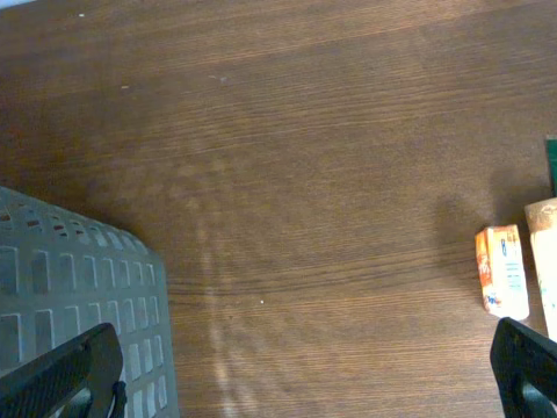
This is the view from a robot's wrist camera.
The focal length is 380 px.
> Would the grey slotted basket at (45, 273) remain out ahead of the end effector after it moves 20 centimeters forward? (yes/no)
No
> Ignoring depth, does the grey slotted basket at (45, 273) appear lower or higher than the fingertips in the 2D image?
Higher
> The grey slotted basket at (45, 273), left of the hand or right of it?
Left
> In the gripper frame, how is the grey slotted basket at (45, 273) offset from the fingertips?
15.8 centimeters to the left, 6.2 centimeters down and 11.5 centimeters forward
